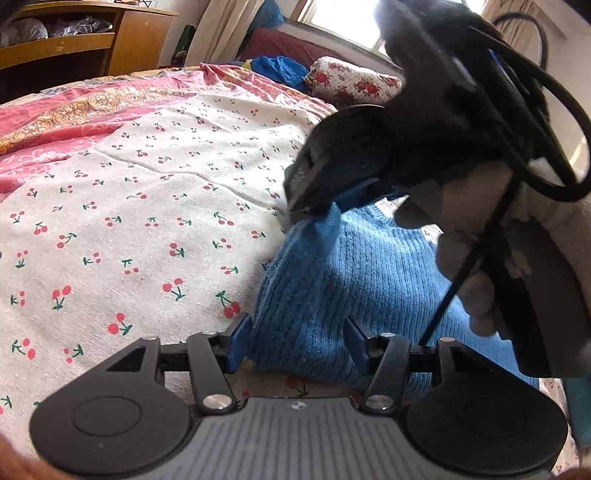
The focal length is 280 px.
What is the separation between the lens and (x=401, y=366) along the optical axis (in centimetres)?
7.7

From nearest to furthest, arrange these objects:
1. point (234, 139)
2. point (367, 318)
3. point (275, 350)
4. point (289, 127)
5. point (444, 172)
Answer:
point (444, 172) → point (275, 350) → point (367, 318) → point (234, 139) → point (289, 127)

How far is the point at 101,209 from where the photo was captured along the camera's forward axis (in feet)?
0.595

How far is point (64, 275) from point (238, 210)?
6.42 inches

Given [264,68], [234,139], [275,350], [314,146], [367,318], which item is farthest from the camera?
[264,68]

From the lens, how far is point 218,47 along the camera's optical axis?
1622 mm

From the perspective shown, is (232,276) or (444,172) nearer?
(444,172)

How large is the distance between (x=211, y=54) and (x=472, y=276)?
233.7 centimetres

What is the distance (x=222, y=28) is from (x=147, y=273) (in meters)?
2.297

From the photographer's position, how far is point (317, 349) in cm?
14.5

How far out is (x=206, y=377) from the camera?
0.071m

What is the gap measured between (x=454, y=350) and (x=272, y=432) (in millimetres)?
69

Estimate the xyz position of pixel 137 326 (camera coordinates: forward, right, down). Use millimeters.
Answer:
(134, -91, 40)

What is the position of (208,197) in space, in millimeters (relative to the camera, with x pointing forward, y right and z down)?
(237, -81, -53)

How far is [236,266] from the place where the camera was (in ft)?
0.633

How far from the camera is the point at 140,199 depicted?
0.673ft

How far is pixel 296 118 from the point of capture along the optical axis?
50.0 centimetres

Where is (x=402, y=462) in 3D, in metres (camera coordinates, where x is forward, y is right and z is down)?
(0.040, 0.020, 0.040)

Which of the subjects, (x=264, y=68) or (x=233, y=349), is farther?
(x=264, y=68)

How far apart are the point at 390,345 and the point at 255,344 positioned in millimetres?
77

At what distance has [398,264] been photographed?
0.223 metres

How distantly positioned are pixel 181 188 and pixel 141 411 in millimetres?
218
